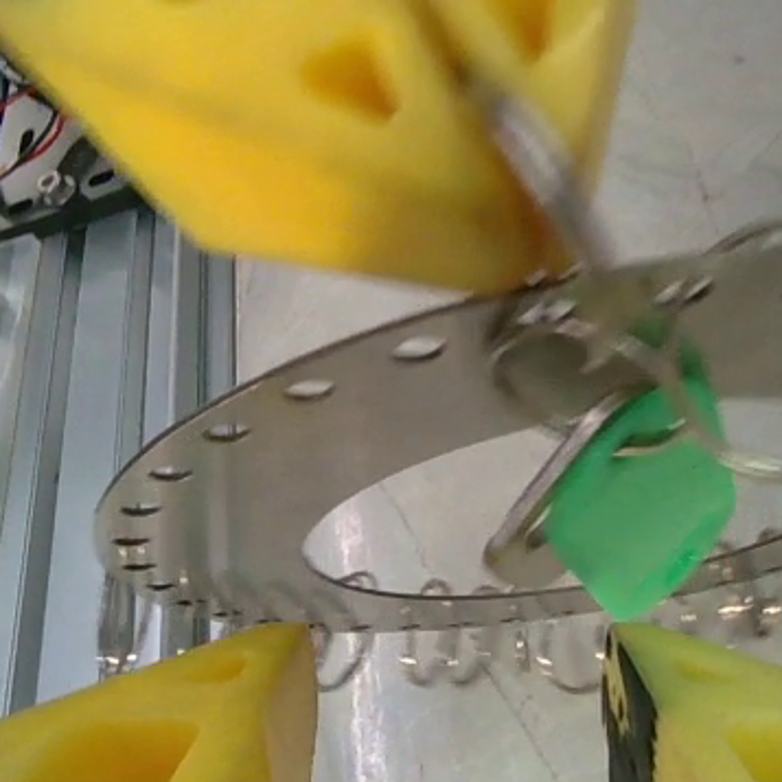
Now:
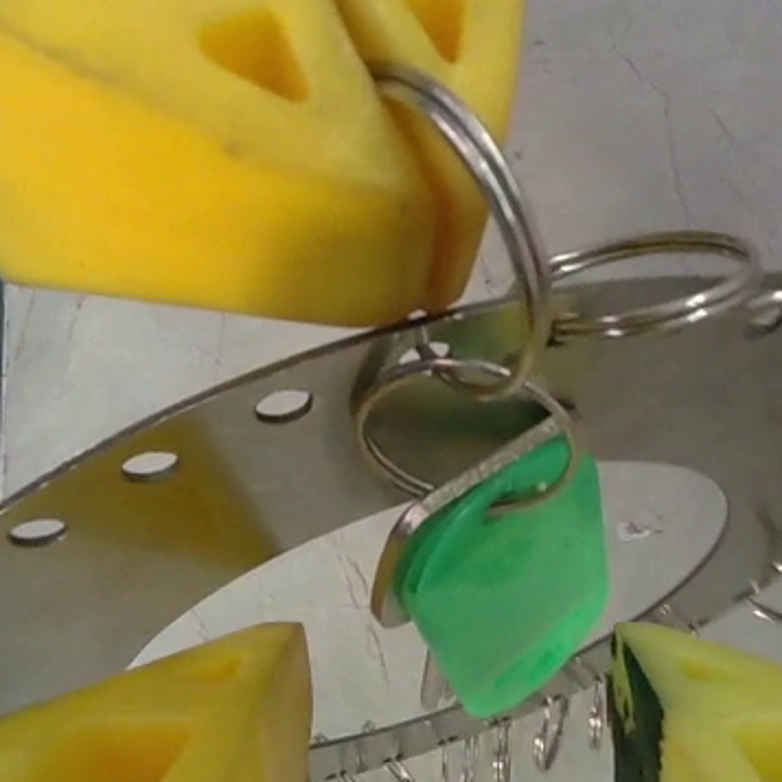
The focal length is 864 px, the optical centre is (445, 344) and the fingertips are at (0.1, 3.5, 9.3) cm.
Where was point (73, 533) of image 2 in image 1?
[255, 434]
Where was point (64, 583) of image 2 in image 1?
[253, 468]
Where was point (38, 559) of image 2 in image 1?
[230, 451]
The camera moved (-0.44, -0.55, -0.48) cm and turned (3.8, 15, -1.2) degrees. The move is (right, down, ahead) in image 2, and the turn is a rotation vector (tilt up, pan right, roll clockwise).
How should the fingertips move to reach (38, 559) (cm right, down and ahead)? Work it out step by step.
In image 1: (230, 451)
Lens distortion: small
With the camera's turn undone = (230, 451) rotated by (-3.8, -15, 1.2) degrees = (-41, 518)
Disparity in x = -41 − 38 = -79 px
Pixels from centre = -41 − 445 = -486 px
Depth = (focal length × move right − pixels from centre × move ahead) ÷ disparity = (864 × (-0.44) − (-486) × (-0.48)) ÷ (-79) = (-380.16 − 233.28) ÷ (-79) = -613.44 ÷ (-79) = 7.8 cm
Right of the camera = (x − centre x) × depth ÷ focal length = (38 − 445) × 7.8 ÷ 864 = -3.7 cm
Down from the camera = (y − centre y) × depth ÷ focal length = (559 − 344) × 7.8 ÷ 864 = 1.9 cm
From the fingertips = (right, down, depth) − fingertips = (-3.7, 1.9, 7.8) − (0.1, 3.5, 9.3) = (-3.8, -1.6, -1.5) cm
Between the fingers? no
